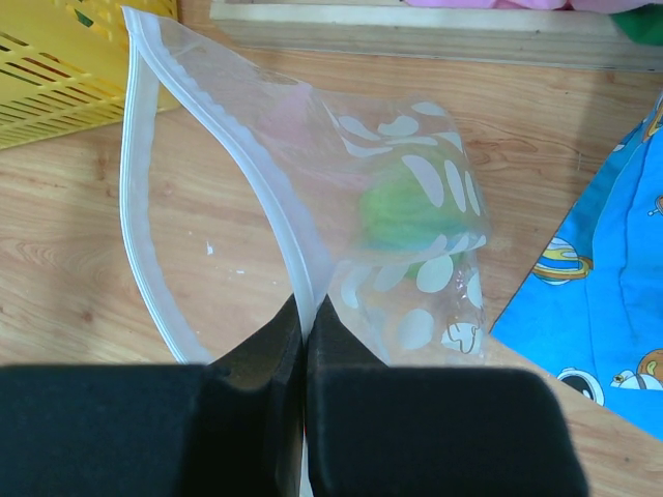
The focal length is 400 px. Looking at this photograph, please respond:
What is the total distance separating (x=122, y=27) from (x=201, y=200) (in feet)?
0.54

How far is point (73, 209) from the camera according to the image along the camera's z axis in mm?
460

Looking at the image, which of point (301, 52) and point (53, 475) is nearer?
point (53, 475)

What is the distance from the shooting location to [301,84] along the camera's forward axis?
0.39 meters

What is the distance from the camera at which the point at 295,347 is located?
9.1 cm

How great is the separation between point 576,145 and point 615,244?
0.09 metres

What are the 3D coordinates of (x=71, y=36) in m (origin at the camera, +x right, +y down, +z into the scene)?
(-0.174, -0.142, 0.270)

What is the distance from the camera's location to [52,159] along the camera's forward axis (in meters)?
0.47

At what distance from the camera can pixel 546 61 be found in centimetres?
32.6

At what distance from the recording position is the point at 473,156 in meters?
0.35

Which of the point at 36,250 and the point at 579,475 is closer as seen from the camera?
the point at 579,475

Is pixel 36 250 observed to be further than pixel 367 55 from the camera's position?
Yes

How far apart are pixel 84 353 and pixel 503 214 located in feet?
1.52

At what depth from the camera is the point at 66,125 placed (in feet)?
1.39

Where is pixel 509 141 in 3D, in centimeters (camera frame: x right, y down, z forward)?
(15.3, -8.8, 33.8)

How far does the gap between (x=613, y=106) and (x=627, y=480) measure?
0.29m

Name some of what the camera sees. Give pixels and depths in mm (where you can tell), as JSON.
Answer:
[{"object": "blue cloth", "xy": [591, 259], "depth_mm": 316}, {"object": "zip-top bag", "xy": [310, 135]}, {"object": "zipper", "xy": [132, 176]}]

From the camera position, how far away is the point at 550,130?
1.083ft
